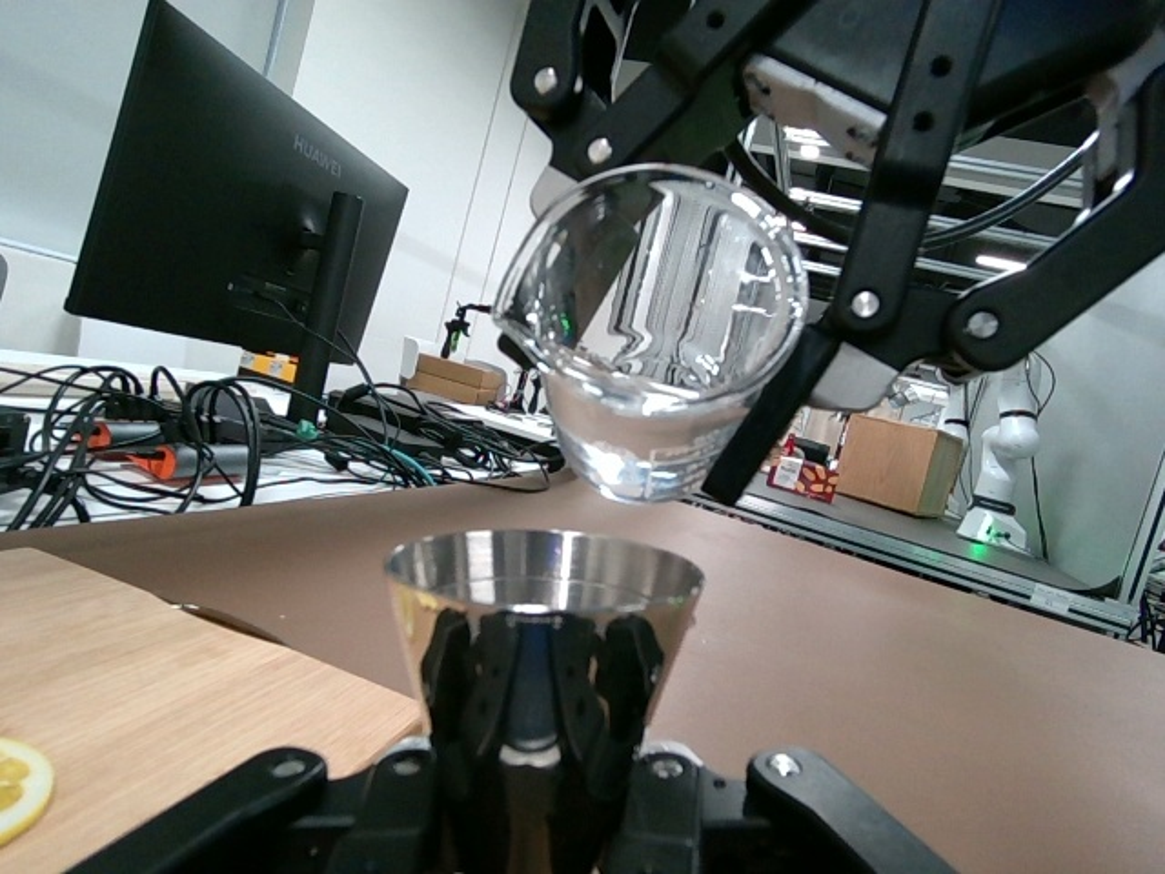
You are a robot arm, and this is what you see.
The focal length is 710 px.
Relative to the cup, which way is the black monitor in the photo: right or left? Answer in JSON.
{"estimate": "left"}
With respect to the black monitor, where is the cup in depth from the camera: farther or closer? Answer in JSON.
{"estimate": "closer"}
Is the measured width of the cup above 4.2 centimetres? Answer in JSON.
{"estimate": true}
